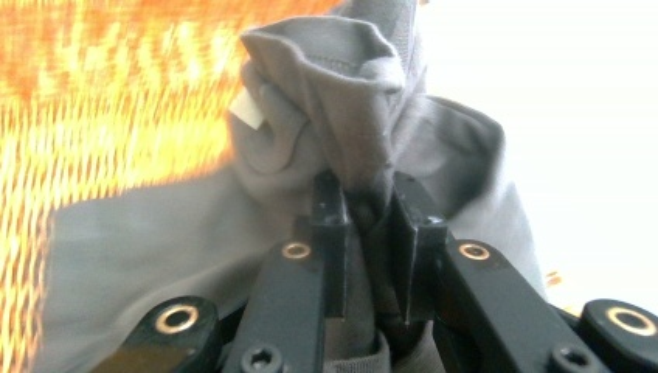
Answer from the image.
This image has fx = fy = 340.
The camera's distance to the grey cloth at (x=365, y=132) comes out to 86 millimetres.
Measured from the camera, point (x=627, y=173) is 275 millimetres away.
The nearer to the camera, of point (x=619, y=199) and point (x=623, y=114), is point (x=619, y=199).
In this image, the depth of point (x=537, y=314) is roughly 55 millimetres.
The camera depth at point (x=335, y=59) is 100 millimetres.
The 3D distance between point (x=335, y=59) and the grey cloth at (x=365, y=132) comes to 29 millimetres.
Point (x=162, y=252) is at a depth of 204 millimetres.
